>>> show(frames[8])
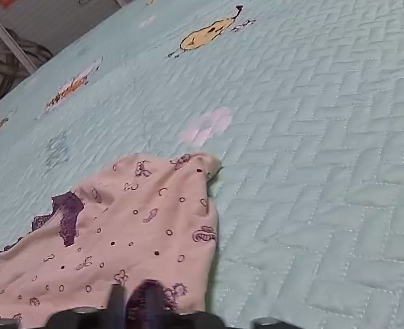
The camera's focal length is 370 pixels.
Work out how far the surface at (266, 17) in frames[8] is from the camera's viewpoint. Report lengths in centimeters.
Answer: About 46.4 centimetres
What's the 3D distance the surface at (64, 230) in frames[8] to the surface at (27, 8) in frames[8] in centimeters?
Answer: About 209.1 centimetres
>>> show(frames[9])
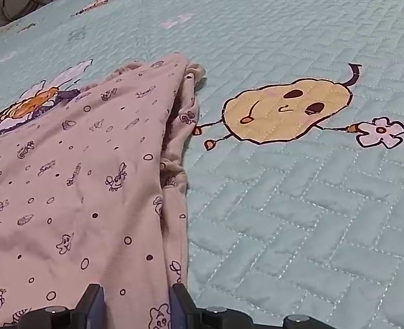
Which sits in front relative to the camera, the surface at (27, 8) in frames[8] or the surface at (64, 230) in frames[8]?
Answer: The surface at (64, 230) in frames[8]
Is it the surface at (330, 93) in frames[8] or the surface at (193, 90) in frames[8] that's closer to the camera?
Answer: The surface at (330, 93) in frames[8]
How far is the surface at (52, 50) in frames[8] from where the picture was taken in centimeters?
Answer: About 207.5 centimetres
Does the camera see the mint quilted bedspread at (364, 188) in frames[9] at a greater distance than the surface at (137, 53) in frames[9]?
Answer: Nope
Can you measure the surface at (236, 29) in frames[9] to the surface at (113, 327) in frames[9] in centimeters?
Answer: About 35.8 centimetres
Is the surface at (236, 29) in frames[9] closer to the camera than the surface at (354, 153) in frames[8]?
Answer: Nope
